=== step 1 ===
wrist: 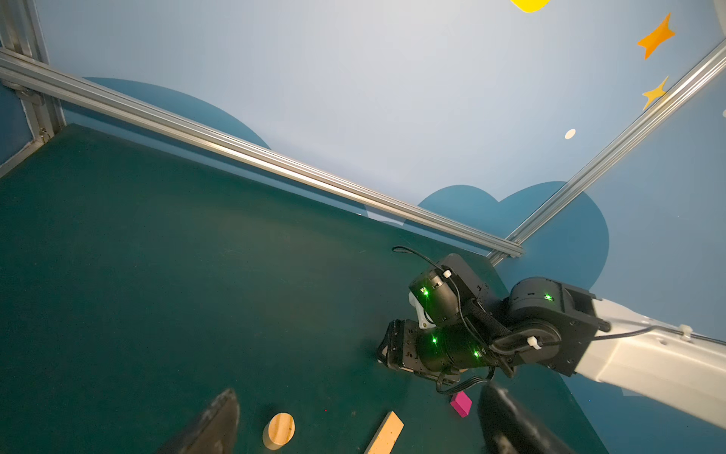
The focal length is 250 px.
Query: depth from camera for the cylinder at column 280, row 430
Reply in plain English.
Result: I'd estimate 11.1 in.
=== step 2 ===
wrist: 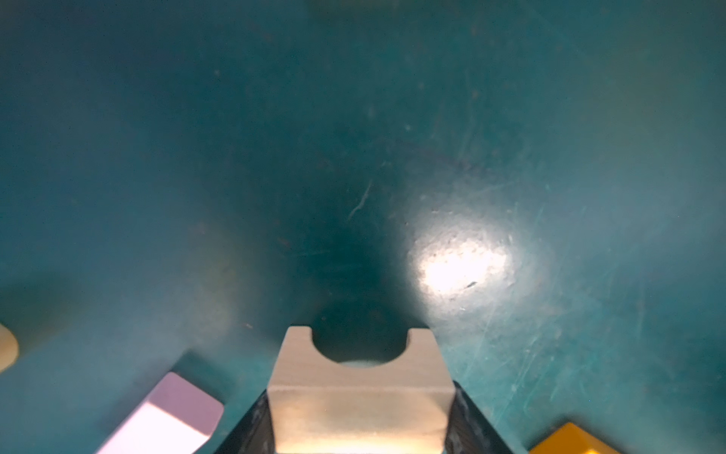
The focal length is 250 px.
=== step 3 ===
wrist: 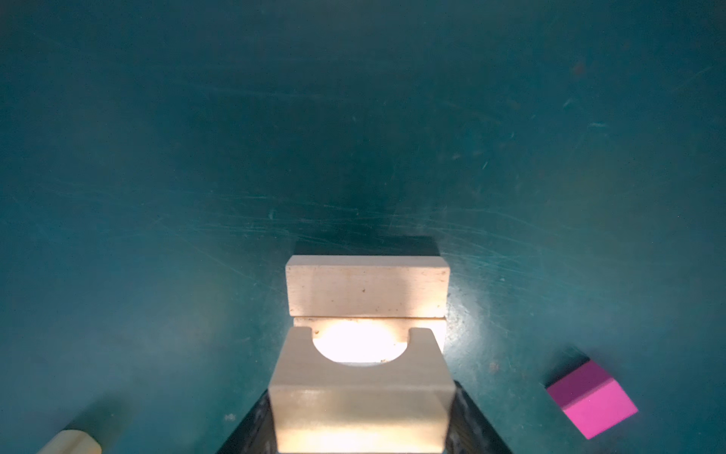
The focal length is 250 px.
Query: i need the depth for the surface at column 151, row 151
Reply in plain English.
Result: I'd say 4.4 in.
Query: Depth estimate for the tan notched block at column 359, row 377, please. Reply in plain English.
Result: 3.2 in.
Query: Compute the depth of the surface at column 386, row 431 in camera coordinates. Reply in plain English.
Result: 3.1 in or so.
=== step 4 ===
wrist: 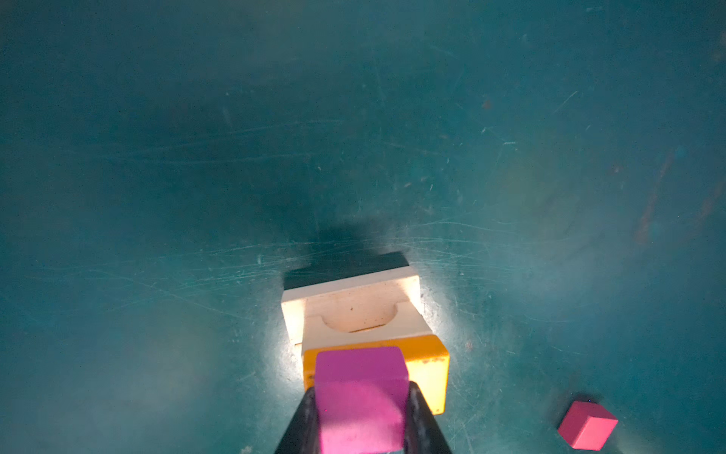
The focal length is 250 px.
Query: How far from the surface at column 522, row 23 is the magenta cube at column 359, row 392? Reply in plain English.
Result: Looks like 6.7 in.
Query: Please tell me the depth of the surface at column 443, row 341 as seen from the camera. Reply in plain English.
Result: Depth: 6.7 in.
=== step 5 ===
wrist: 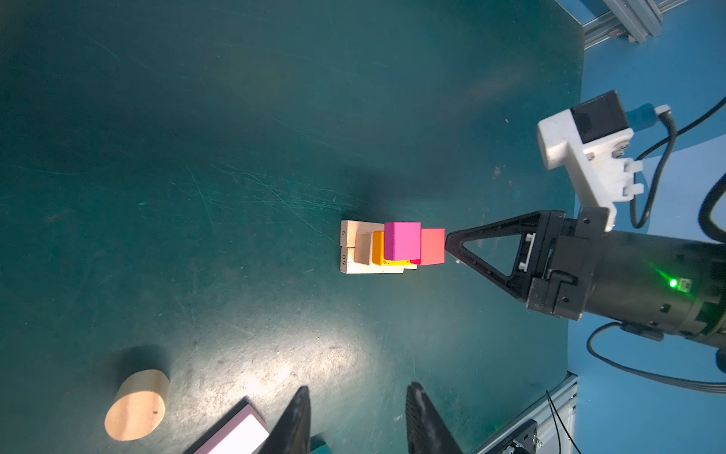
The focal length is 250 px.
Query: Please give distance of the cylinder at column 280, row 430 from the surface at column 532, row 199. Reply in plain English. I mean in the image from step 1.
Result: I get 34.7 in.
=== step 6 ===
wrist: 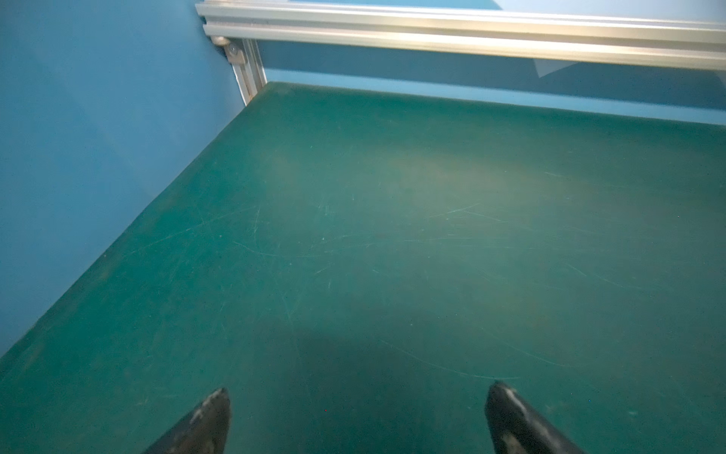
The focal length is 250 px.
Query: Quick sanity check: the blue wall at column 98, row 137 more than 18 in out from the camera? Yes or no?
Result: no
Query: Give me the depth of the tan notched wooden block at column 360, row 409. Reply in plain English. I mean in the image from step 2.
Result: Around 3.0 in.
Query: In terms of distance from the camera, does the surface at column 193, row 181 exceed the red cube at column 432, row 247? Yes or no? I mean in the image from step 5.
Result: no
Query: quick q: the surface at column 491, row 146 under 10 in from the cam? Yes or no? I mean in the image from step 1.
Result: no
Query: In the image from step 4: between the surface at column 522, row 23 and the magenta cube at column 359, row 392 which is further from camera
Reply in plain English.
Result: The surface at column 522, row 23 is the more distant one.
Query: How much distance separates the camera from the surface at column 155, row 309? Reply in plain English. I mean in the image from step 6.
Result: 7.2 in, roughly.
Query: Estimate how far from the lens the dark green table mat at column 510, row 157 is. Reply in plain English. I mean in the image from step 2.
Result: Somewhere near 3.2 in.
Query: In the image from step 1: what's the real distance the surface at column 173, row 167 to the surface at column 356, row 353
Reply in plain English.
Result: About 18.2 in apart.
